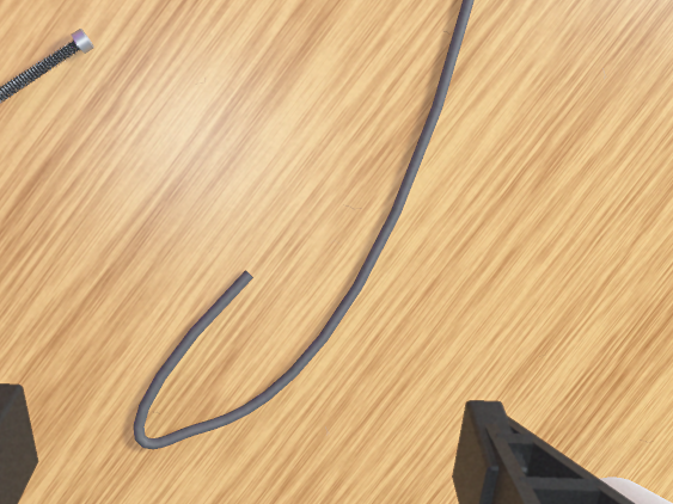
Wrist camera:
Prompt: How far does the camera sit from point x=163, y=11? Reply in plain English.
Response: It's about 9.2 in away.

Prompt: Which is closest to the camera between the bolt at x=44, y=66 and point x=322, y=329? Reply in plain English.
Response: I'd say the bolt at x=44, y=66.

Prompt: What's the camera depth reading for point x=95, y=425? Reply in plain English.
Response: 10.1 in.

